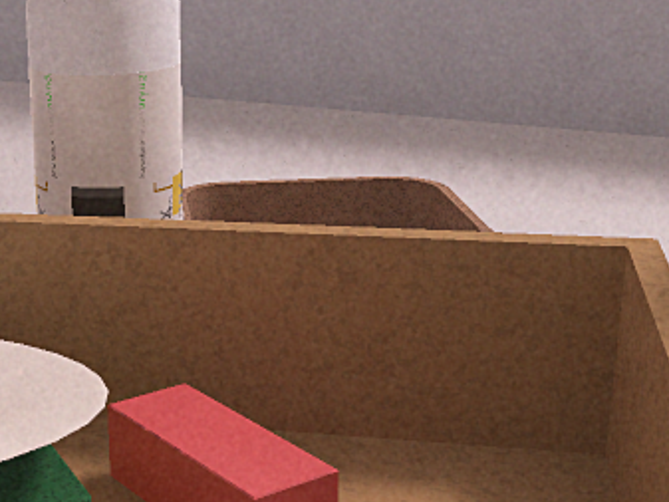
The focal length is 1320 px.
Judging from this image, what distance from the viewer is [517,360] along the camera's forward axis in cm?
44.3

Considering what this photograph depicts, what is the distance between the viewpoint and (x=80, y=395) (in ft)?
1.144

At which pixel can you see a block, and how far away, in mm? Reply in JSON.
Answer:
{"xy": [225, 479], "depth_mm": 367}

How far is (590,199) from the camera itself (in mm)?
772

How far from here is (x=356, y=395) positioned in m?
0.453

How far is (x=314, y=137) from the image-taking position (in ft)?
3.013
